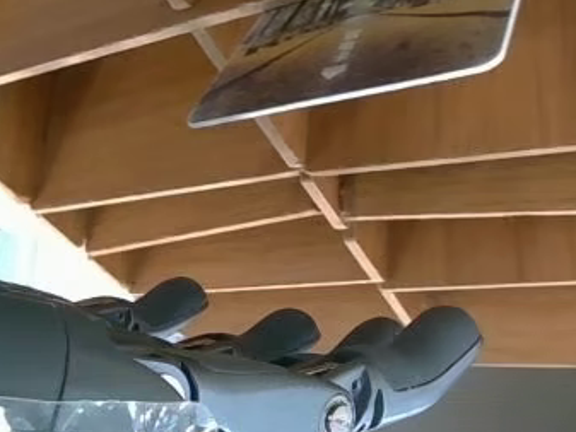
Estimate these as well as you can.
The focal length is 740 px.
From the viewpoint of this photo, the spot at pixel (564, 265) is 20 cm away.
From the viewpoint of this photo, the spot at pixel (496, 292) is 23 cm away.
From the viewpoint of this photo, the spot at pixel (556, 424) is 34 cm away.
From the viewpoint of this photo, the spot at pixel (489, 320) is 23 cm away.
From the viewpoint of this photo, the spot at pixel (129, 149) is 23 cm away.
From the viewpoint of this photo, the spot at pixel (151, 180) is 22 cm away.
